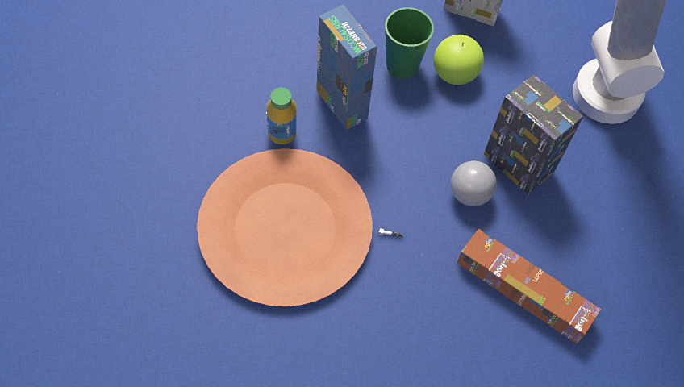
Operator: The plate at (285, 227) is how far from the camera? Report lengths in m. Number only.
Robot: 1.27
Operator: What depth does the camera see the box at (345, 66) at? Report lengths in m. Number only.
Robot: 1.23
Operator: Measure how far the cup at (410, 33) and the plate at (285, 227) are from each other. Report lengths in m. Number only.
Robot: 0.38
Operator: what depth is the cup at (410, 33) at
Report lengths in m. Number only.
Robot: 1.39
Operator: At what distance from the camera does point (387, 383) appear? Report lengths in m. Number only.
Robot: 1.18
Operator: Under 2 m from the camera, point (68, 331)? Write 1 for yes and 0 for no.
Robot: 1
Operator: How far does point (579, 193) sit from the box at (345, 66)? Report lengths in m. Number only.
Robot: 0.41
